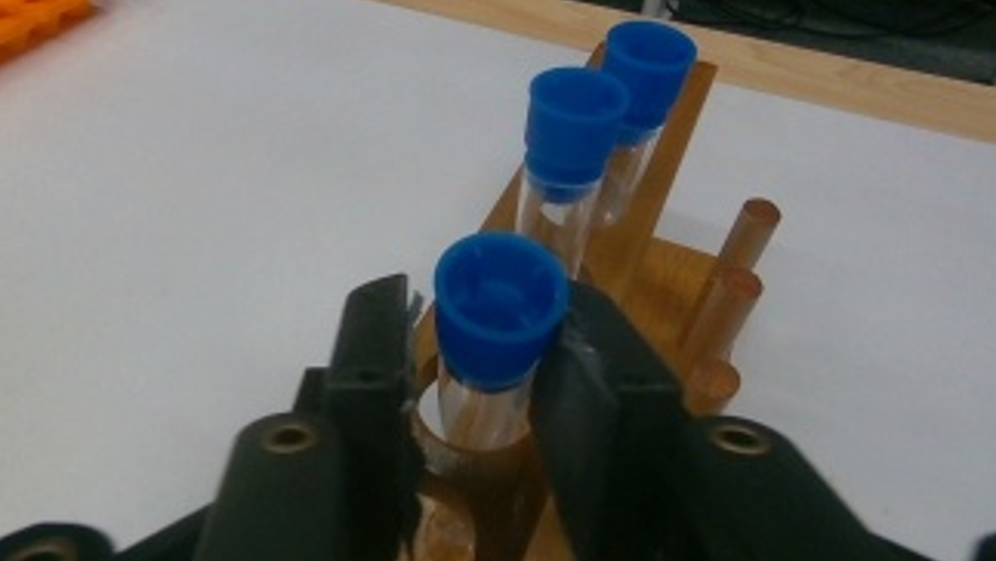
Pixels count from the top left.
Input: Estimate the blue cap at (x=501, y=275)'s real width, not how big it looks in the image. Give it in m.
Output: about 0.016 metres
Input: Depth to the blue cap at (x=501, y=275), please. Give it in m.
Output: about 0.086 metres
